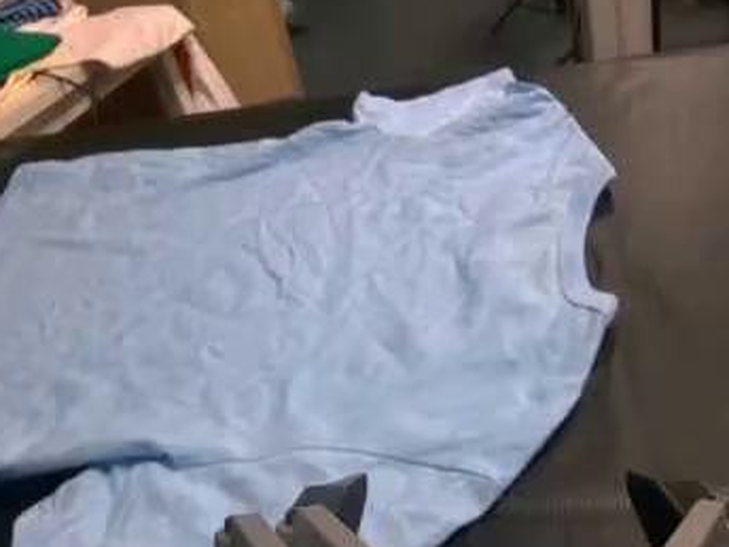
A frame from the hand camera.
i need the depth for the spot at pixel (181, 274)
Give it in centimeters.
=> Estimated at 47 centimeters.
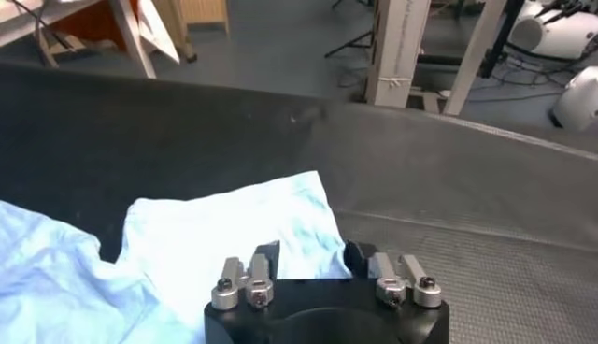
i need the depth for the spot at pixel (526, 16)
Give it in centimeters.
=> Estimated at 201 centimeters.
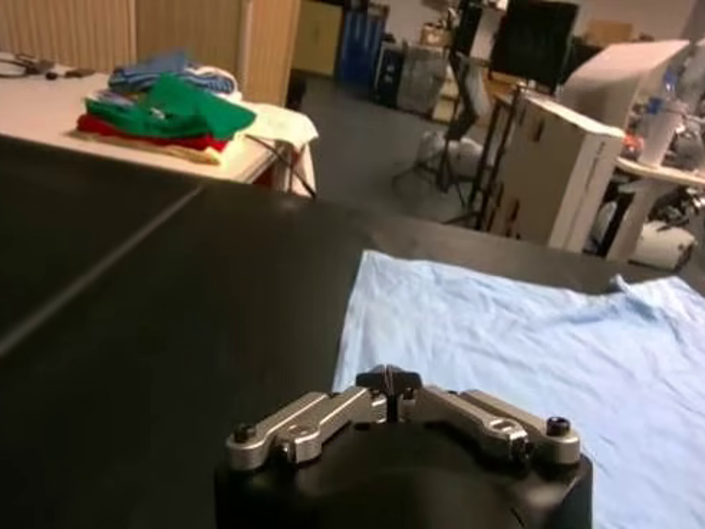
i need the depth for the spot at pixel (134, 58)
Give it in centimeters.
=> Estimated at 210 centimeters.
